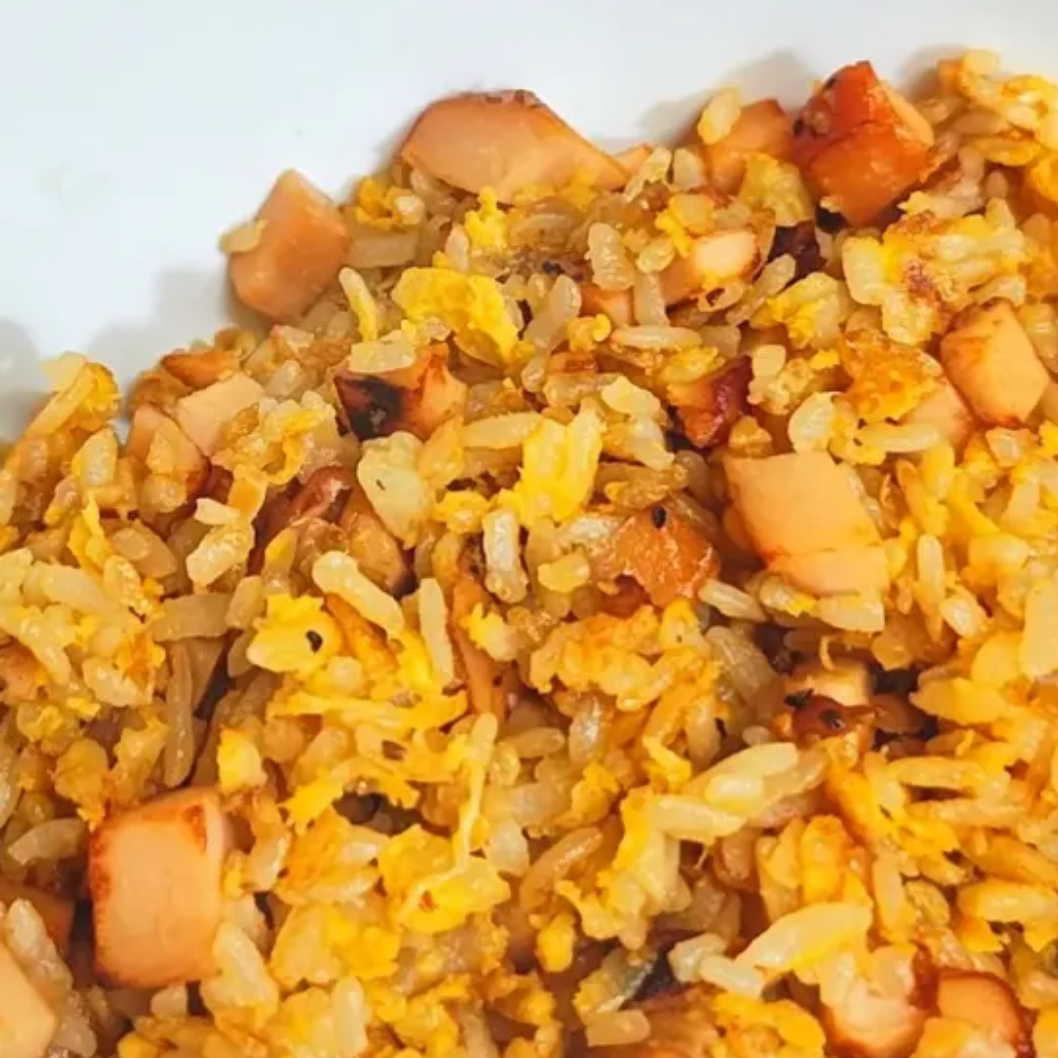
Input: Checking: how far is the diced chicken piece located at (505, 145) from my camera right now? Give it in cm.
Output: 31.6 centimetres
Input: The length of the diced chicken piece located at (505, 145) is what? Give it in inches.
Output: 0.9 inches
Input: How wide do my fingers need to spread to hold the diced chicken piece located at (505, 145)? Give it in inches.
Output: 0.4 inches
